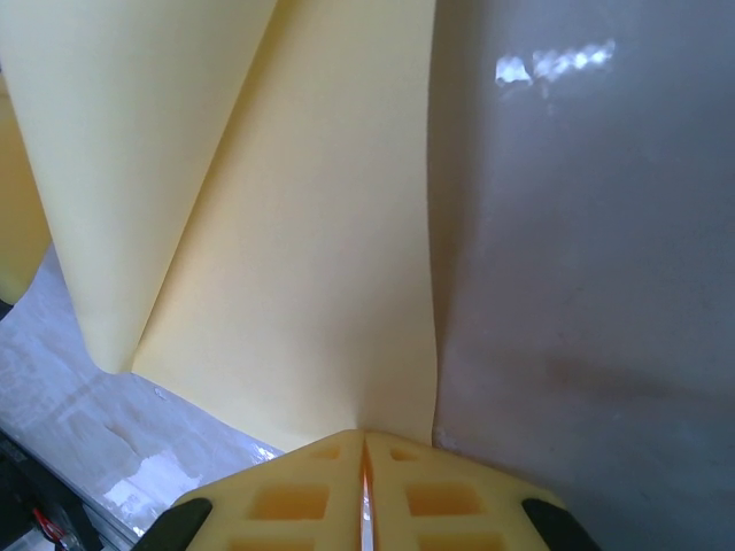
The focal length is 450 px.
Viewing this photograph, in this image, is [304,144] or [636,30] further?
[304,144]

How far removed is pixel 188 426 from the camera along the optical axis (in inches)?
5.43

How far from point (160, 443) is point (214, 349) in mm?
78

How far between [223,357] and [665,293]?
8.8 centimetres

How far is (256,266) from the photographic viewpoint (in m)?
0.084

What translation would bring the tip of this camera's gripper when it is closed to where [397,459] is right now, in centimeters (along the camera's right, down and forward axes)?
(0.4, -0.5, -1.7)

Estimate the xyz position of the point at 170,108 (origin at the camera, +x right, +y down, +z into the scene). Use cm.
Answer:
(-2.9, -2.5, 6.6)

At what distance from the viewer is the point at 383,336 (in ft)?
0.243

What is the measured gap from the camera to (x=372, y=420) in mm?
85

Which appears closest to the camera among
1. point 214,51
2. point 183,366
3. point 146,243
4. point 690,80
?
point 690,80

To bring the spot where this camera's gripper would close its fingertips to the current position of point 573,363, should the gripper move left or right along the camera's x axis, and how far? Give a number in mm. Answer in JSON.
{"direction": "right", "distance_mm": 26}

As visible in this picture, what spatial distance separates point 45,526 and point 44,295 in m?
0.257

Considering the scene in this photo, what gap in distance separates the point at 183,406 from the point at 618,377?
12.1 cm

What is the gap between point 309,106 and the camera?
63 millimetres

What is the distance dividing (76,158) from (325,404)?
61 mm

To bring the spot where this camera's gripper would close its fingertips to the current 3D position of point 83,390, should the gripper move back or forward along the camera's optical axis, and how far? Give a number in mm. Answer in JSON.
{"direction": "forward", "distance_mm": 94}

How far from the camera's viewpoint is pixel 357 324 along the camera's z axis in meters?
0.076

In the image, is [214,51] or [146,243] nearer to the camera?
[214,51]

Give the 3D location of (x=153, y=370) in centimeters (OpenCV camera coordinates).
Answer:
(-6.2, 2.6, 13.0)

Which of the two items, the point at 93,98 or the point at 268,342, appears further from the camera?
the point at 268,342

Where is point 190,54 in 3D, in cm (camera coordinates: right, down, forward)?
(-2.4, -3.1, 6.1)

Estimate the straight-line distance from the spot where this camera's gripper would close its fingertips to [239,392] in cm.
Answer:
3.6

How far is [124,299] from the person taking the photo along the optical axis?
0.096m

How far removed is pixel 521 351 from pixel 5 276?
8.7cm

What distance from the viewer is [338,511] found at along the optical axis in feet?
0.198

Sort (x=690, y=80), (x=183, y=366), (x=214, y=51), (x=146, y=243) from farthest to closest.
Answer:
(x=183, y=366), (x=146, y=243), (x=214, y=51), (x=690, y=80)

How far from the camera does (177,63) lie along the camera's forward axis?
61 mm
